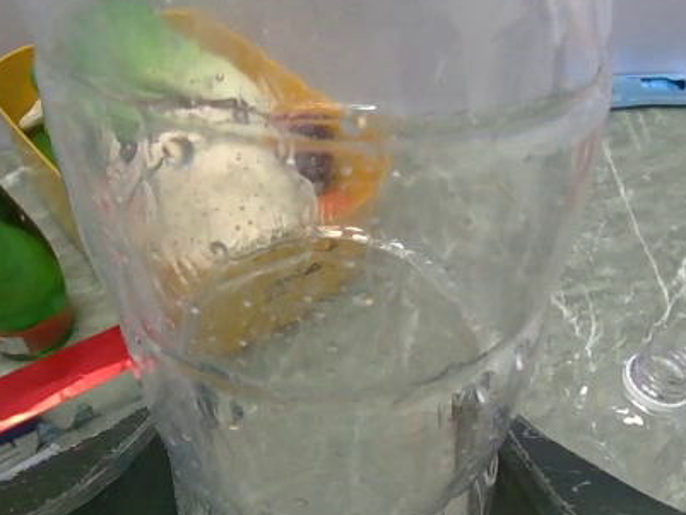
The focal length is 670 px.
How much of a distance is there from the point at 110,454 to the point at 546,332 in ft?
1.661

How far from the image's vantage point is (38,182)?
57.0 centimetres

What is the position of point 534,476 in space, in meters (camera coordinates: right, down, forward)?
(0.028, 0.031, 0.093)

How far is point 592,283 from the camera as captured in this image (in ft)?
1.986

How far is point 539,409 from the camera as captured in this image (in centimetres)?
50.6

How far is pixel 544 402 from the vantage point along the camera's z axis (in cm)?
51.1

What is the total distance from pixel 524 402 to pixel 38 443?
13.76 inches

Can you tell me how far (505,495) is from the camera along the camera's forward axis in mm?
100

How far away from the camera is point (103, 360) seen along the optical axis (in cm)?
45.1

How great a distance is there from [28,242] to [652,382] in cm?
38.5

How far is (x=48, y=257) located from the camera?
0.467m

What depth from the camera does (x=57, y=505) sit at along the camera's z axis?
79 millimetres

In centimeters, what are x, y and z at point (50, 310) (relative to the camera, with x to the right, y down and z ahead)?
(-20.6, 3.8, 47.7)

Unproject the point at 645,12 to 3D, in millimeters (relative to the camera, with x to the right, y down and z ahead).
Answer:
(338, -272, 754)

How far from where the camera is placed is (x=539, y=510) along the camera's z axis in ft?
0.266
